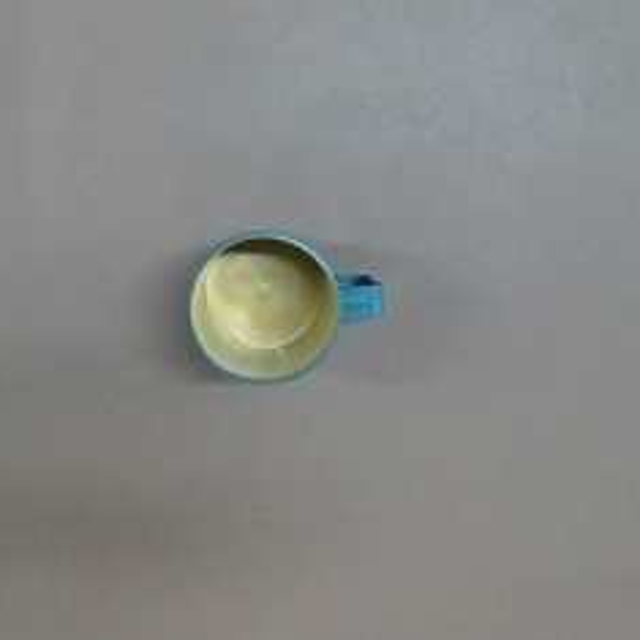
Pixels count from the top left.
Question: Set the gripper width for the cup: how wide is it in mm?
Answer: 91

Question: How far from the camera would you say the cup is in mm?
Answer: 637

